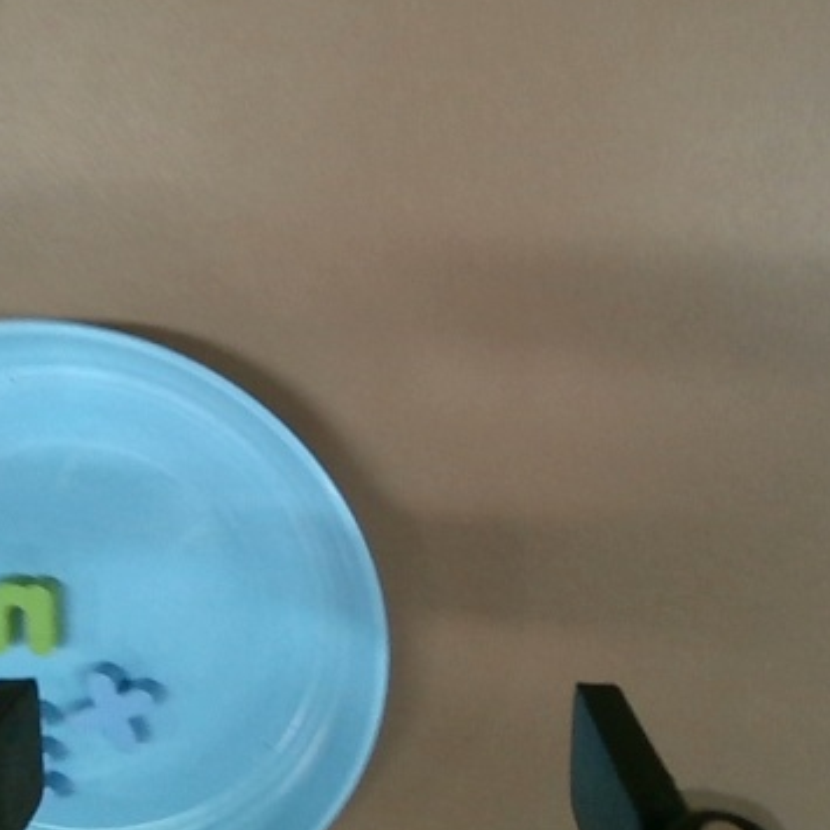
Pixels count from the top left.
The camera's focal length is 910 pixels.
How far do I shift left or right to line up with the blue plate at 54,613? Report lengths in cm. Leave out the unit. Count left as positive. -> 8.6
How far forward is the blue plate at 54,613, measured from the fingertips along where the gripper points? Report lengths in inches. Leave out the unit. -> 4.6
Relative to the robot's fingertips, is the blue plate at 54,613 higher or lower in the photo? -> higher
